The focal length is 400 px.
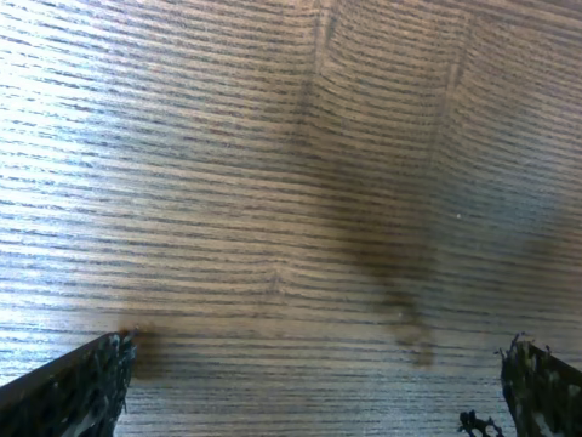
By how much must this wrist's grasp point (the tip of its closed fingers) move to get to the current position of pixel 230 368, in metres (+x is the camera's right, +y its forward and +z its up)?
(-0.023, 0.012, -0.006)

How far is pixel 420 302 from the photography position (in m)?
0.11

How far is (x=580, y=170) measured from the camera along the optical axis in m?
0.11

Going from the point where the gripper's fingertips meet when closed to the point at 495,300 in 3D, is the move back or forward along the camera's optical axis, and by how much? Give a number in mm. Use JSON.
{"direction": "forward", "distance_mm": 21}

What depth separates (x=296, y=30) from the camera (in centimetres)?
9.2

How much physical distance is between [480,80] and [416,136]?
2.3 cm

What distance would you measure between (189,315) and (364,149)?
0.06 metres

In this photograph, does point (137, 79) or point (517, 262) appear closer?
point (137, 79)

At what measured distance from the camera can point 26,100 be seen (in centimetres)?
8.7

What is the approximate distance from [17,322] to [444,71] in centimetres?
12.1

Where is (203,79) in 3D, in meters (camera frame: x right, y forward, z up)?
(-0.020, 0.091, 0.032)

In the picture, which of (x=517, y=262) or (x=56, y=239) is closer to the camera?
(x=56, y=239)

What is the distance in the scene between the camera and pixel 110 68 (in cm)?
8.8

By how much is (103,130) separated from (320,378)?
0.09m

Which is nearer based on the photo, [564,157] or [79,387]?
[79,387]

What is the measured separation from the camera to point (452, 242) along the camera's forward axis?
4.32 inches

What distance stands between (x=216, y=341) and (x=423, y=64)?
0.09 meters

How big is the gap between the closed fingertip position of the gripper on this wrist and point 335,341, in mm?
16

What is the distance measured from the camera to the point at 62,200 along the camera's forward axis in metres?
0.09

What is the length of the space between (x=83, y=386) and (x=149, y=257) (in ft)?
0.10

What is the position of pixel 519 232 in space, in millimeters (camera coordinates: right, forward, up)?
(69, 113, -4)

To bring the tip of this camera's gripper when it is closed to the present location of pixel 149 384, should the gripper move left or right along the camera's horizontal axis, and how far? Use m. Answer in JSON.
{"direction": "left", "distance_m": 0.043}

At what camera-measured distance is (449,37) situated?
97 millimetres

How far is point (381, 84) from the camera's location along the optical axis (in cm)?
9.7

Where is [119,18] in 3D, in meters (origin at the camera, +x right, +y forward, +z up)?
(-0.036, 0.086, 0.042)
